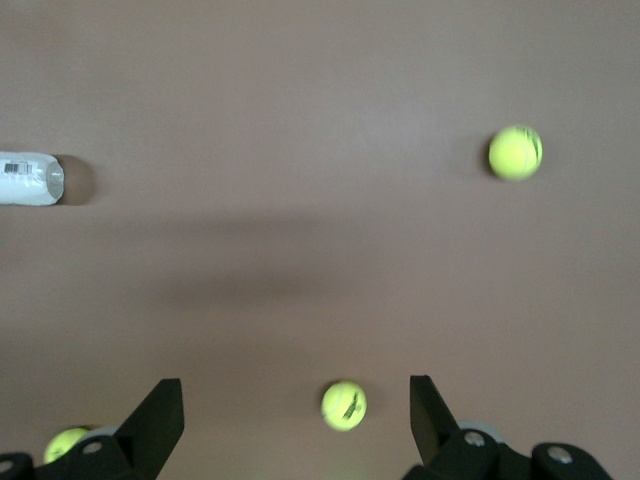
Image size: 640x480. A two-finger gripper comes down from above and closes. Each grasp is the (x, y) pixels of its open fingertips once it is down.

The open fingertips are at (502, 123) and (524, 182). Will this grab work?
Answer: Yes

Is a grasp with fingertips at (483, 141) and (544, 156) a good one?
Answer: Yes

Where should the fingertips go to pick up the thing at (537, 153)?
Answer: [[511, 185], [513, 121]]

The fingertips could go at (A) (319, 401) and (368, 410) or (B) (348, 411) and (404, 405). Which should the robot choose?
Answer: A

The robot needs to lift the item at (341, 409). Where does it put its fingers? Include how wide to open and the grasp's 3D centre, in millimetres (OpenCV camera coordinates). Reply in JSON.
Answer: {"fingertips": [[317, 403], [372, 402]], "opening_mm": 88, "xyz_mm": [35, 258, 617]}

